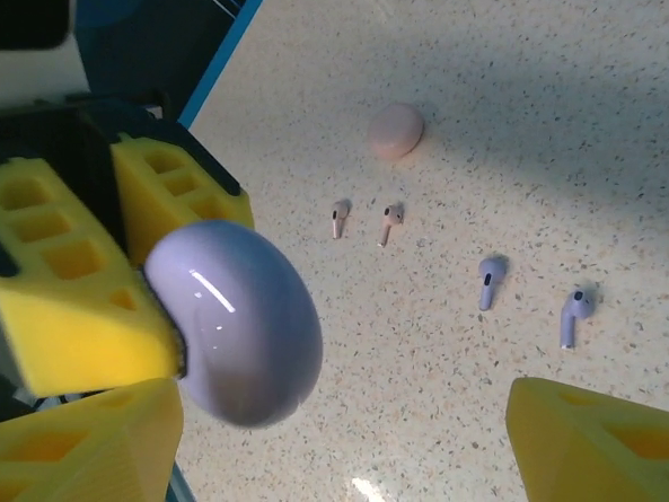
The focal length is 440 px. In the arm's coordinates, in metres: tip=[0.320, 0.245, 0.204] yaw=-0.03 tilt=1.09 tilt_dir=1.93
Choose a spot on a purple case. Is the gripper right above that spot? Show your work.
Purple case: pixel (239, 322)
Where the gripper would land: (562, 443)
Offset right in the image ≈ -0.007 m
Offset up in the image ≈ 0.013 m
Image right, in the arm's axes = (cos(yaw), sin(yaw)) = (cos(-0.03), sin(-0.03)) = (1.000, -0.030)
Image up, in the arm's axes = (-sin(yaw), cos(yaw)) = (0.030, 1.000)
Move = offset right × image right + offset up × image up = -0.007 × (1.000, -0.030) + 0.013 × (0.030, 1.000) = (-0.007, 0.013) m
Target = tip + move = (0.320, 0.245) + (-0.007, 0.013) = (0.313, 0.258) m
Length of the move = √((-0.007)² + 0.013²) = 0.015 m
Lined up (within 0.02 m)? 0.015 < 0.02, so yes
